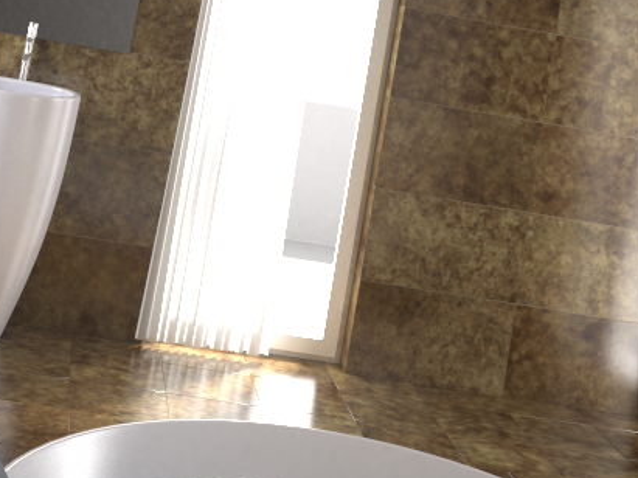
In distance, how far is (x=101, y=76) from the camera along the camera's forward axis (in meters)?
5.27

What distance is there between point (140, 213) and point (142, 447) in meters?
1.56

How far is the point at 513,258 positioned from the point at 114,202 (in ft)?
5.25

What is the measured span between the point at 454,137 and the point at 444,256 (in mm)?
464

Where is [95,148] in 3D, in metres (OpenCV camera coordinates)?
(-0.86, -0.33, 5.33)

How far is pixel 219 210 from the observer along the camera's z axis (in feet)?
17.7

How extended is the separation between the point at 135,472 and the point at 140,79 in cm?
180

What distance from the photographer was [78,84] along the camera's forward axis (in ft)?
17.3

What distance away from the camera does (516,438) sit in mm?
5299

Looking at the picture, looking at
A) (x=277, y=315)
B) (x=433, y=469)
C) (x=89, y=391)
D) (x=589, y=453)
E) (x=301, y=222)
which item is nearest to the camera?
(x=433, y=469)

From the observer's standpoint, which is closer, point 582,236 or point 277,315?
point 582,236

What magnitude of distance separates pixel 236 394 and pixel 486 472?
1.21 meters

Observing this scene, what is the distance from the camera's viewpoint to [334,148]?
8108mm

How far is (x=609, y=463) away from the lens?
524 cm

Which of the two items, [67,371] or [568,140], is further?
[568,140]

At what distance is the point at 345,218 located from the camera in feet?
18.5

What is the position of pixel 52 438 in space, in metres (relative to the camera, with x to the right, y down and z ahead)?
(-0.74, 0.52, 4.03)

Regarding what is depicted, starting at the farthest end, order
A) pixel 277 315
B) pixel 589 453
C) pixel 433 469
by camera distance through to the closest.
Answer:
pixel 277 315, pixel 589 453, pixel 433 469

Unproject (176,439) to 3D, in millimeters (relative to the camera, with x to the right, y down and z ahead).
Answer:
(-398, 526, 4072)

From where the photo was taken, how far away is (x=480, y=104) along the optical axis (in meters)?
5.53

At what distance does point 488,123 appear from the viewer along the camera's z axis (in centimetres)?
555

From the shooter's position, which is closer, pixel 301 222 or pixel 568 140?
pixel 568 140

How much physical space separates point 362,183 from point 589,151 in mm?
927
